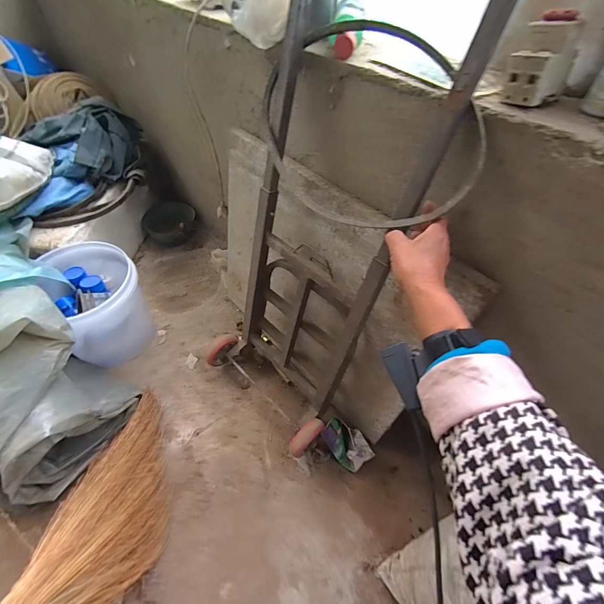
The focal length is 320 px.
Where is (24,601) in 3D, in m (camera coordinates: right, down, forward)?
(-0.394, 0.425, 0.452)

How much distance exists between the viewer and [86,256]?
2.628 ft

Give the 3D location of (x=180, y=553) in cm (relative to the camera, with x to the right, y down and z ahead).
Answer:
(-23.3, 48.4, 61.3)

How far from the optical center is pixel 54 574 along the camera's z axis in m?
0.49

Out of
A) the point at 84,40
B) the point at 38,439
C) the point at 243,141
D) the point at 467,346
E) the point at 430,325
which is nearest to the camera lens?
the point at 467,346

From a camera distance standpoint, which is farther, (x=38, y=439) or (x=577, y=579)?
(x=38, y=439)

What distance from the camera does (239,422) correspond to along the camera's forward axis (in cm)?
77.5

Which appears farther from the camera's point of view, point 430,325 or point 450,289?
point 450,289

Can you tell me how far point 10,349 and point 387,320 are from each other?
2.165 ft

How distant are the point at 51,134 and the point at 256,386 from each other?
844 mm

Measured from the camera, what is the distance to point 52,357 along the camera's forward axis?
1.900ft

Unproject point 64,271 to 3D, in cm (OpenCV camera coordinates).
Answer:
(-58.1, -7.4, 77.9)

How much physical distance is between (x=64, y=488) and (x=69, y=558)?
178 millimetres

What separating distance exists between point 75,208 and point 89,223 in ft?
0.16

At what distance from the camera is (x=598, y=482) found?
202 millimetres

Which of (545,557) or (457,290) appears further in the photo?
(457,290)

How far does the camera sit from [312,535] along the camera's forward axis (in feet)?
2.09

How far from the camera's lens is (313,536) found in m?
0.64

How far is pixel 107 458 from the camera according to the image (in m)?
0.64

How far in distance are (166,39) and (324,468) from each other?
102.8cm

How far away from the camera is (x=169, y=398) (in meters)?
0.80

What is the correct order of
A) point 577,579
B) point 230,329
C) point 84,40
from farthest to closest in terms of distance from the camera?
point 84,40, point 230,329, point 577,579

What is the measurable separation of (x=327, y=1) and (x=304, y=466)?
836 mm
